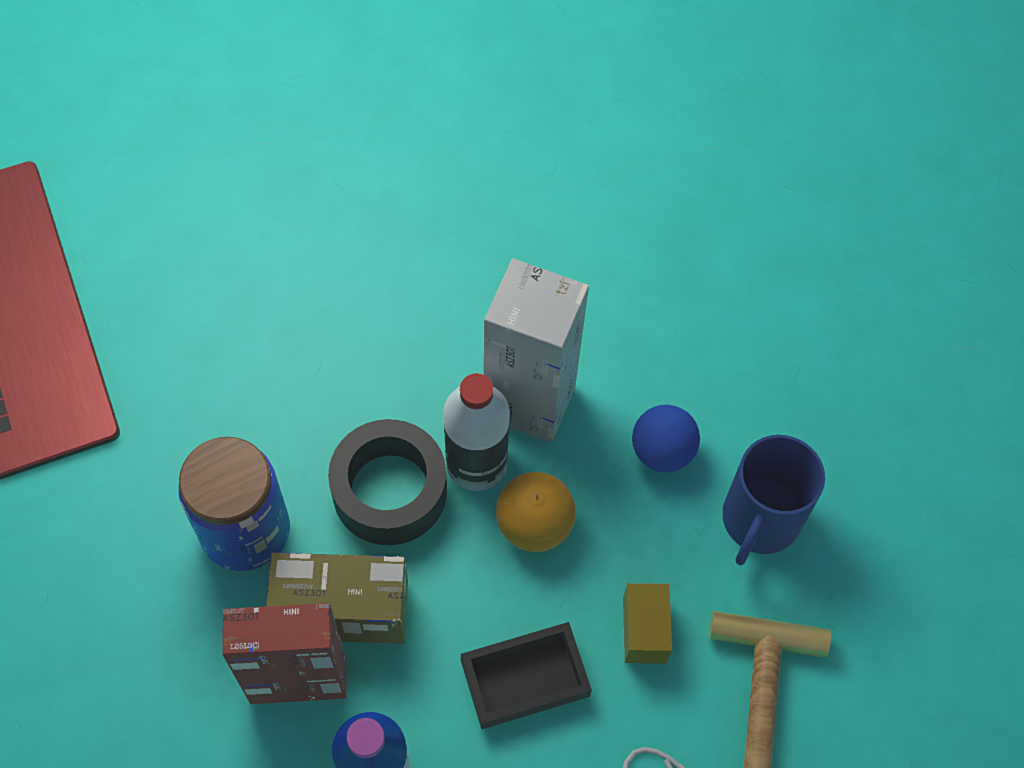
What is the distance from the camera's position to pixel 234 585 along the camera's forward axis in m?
1.454

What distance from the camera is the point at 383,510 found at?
1.439 meters

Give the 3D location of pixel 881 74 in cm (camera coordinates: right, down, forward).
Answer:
(42.1, -35.2, 172.9)

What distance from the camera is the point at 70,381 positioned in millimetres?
1530

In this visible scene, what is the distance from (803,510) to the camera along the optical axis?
1.381 m

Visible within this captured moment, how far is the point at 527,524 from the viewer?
1419 millimetres

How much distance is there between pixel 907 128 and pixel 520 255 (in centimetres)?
46.5

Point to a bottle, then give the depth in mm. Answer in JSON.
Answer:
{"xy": [476, 433], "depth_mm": 1386}

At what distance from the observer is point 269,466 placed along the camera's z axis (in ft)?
4.525

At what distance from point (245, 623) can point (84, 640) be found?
249 mm

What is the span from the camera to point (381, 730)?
1240mm

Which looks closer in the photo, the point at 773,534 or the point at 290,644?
the point at 290,644

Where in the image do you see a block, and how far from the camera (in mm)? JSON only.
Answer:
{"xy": [647, 623], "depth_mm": 1399}

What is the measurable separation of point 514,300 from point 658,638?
1.108 feet

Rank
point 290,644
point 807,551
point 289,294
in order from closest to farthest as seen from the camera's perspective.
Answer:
1. point 290,644
2. point 807,551
3. point 289,294

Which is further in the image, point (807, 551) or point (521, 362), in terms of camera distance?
point (807, 551)

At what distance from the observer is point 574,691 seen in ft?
4.562

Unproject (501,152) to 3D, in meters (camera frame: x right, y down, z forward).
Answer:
(-0.012, -0.255, 1.673)

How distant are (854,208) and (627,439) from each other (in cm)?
37.6
